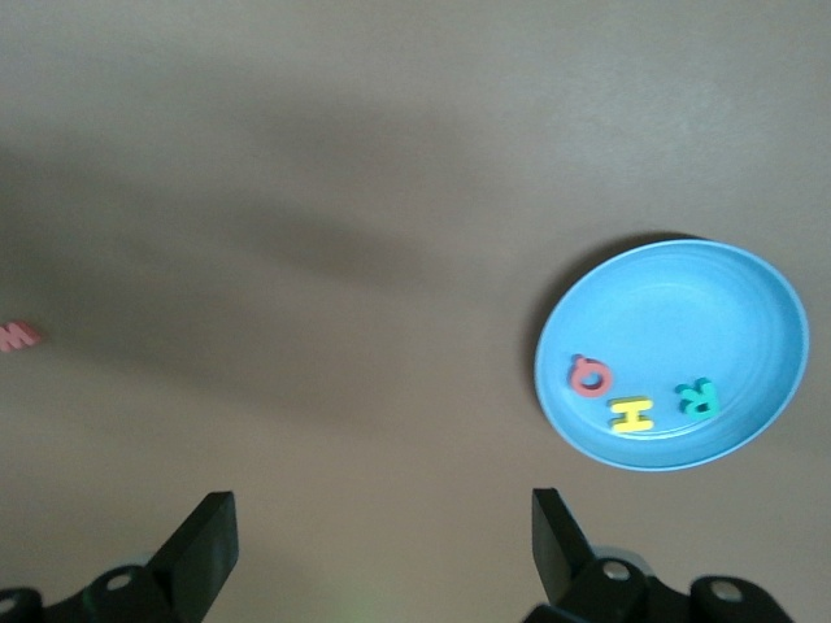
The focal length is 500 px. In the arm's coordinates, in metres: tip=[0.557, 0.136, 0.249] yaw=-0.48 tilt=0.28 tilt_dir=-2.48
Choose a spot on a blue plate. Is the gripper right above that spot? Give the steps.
Blue plate: pixel (673, 351)
Going straight down, the gripper lands at: (438, 275)
Offset right in the image ≈ 0.187 m
Offset up in the image ≈ -0.057 m
Image right, in the arm's axes = (cos(yaw), sin(yaw)) = (cos(-0.48), sin(-0.48)) = (0.887, -0.462)
Image up, in the arm's axes = (-sin(yaw), cos(yaw)) = (0.462, 0.887)
Move = offset right × image right + offset up × image up = 0.187 × (0.887, -0.462) + (-0.057) × (0.462, 0.887) = (0.140, -0.137) m
Target = tip + move = (0.557, 0.136) + (0.140, -0.137) = (0.697, -0.001) m
Distance to move = √(0.140² + (-0.137)²) = 0.196 m
Lined up (within 0.02 m)? 0.196 ≥ 0.02, so no
